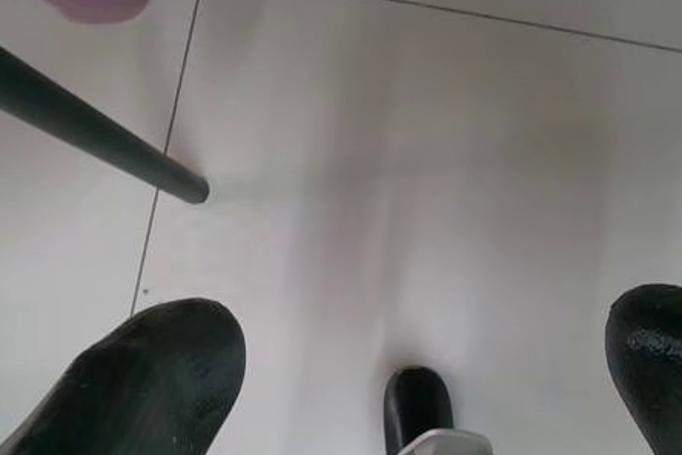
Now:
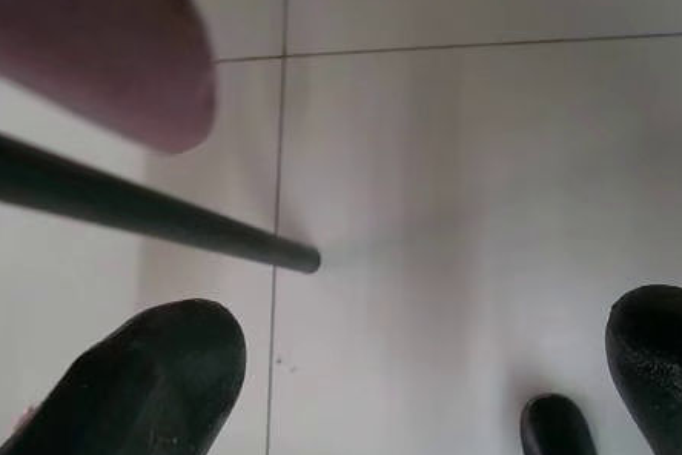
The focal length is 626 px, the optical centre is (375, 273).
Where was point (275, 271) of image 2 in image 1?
[157, 194]
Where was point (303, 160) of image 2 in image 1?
[209, 82]
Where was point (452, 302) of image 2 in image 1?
[339, 259]
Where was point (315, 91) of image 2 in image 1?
[235, 11]
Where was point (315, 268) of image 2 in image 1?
[201, 199]
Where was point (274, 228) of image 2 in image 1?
[164, 147]
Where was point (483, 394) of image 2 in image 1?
[353, 357]
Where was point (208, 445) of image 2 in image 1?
on the gripper
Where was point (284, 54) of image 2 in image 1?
out of view
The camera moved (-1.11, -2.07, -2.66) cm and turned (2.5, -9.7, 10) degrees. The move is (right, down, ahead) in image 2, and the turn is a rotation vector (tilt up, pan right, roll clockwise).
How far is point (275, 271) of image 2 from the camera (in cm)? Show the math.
Same point in image 1: (157, 194)
Lens distortion: small
With the camera's turn undone = (157, 194) rotated by (-2.5, 9.7, -10) degrees = (263, 253)
Shift in y = 253 - 271 = -18 px
Pixels from centre = 253 - 273 = -20 px
Depth = (focal length · move down - pixels from centre · move ahead) / shift = (626 · (-2.07) - (-20) · (-2.66)) / (-18) = (-1295.82 - 53.2) / (-18) = -1349.02 / (-18) = 74.9 cm
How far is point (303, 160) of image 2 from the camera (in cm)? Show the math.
Same point in image 1: (209, 82)
Lens distortion: small
With the camera's turn undone = (209, 82) rotated by (-2.5, 9.7, -10) degrees = (293, 138)
Shift in y = 138 - 160 = -22 px
Pixels from centre = 138 - 273 = -135 px
Depth = (focal length · move down - pixels from centre · move ahead) / shift = (626 · (-2.07) - (-135) · (-2.66)) / (-22) = (-1295.82 - 359.1) / (-22) = -1654.92 / (-22) = 75.2 cm
